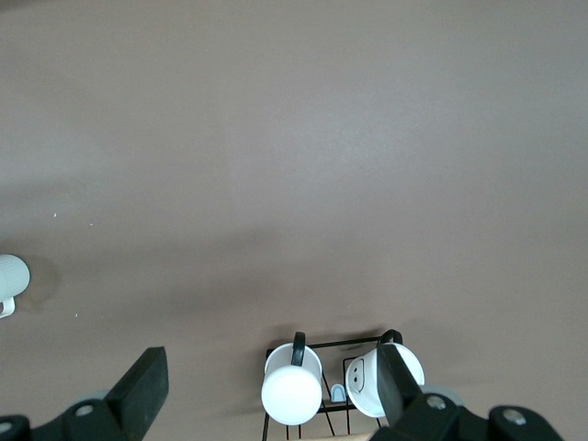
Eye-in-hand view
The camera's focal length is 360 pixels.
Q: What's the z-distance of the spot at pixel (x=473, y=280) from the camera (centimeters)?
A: 63.0 cm.
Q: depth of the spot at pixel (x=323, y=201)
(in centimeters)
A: 61.2 cm.
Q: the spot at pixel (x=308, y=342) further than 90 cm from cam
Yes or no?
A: No.
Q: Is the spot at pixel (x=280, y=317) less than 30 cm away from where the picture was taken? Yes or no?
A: No.
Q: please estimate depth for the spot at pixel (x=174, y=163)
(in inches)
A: 23.8 in.
